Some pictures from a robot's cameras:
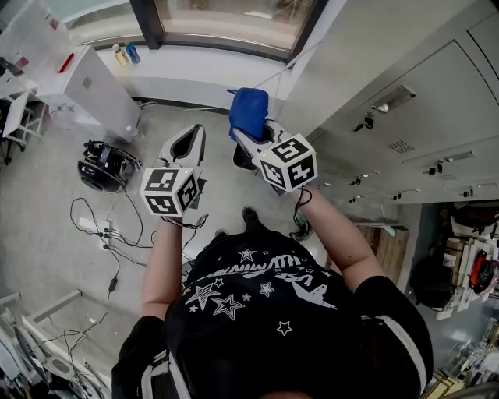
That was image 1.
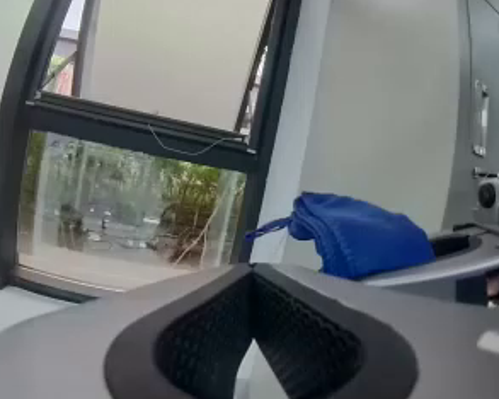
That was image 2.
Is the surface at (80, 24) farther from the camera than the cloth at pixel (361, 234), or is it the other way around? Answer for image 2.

the surface at (80, 24)

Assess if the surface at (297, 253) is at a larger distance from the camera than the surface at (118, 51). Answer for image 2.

no

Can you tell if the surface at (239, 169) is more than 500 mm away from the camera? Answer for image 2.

yes

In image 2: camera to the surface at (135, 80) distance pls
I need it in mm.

993 mm

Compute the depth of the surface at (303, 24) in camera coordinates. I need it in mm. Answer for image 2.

790 mm

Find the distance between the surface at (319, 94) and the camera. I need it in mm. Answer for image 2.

642 mm

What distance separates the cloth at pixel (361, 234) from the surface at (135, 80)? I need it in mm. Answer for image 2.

1144 mm

